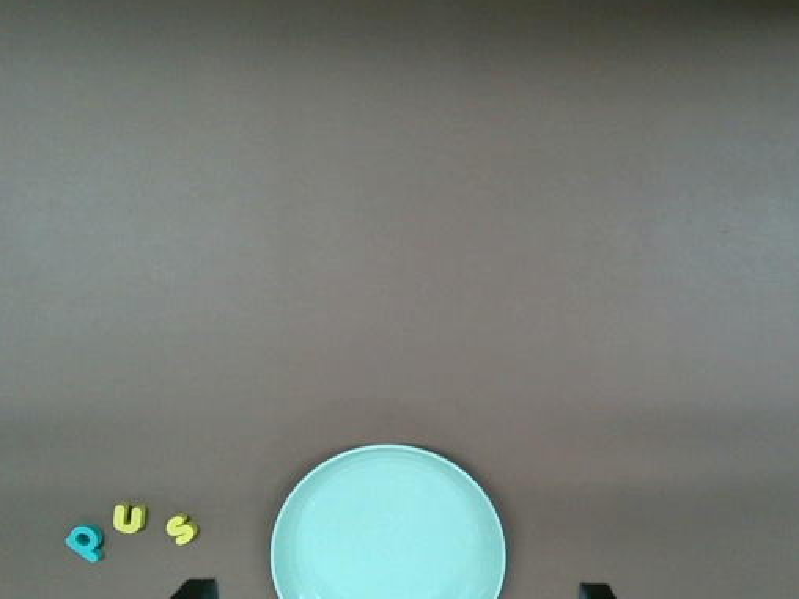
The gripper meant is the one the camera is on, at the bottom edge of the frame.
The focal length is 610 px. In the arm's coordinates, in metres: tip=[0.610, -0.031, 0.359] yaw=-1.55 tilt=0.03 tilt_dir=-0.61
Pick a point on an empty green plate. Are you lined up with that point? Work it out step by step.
Empty green plate: pixel (387, 557)
Going straight down, the gripper lands at: (420, 407)
Offset right in the picture ≈ -0.031 m
Offset up in the picture ≈ -0.131 m
Picture right, in the arm's axes = (cos(yaw), sin(yaw)) = (cos(-1.55), sin(-1.55)) = (0.021, -1.000)
Picture up, in the arm's axes = (-sin(yaw), cos(yaw)) = (1.000, 0.021)
Move = offset right × picture right + offset up × picture up = -0.031 × (0.021, -1.000) + (-0.131) × (1.000, 0.021) = (-0.132, 0.028) m
Target = tip + move = (0.610, -0.031) + (-0.132, 0.028) = (0.478, -0.003) m
Length of the move = √((-0.132)² + 0.028²) = 0.135 m
Lined up (within 0.02 m)? 0.135 ≥ 0.02, so no
